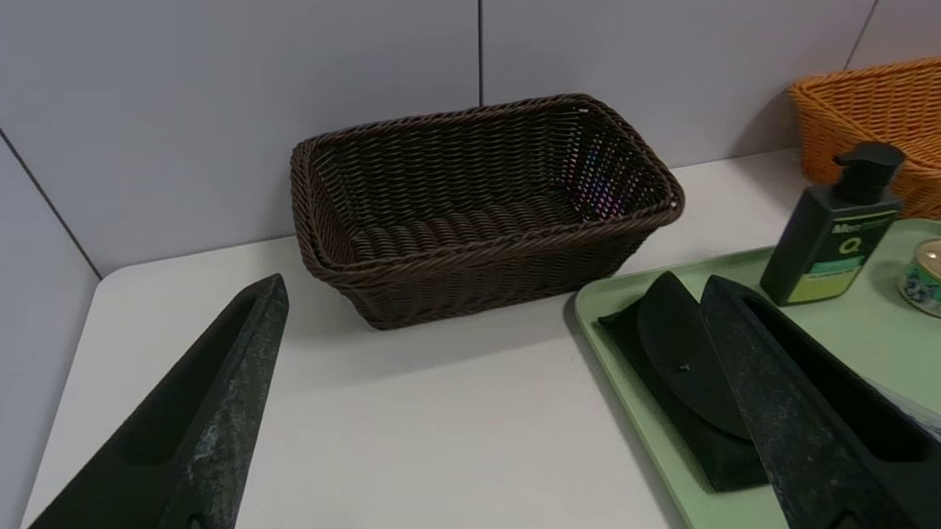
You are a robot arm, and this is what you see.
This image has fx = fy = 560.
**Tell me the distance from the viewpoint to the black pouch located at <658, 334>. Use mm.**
~414 millimetres.

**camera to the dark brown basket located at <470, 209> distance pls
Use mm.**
~576 millimetres.

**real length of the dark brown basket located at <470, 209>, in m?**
~0.295 metres.

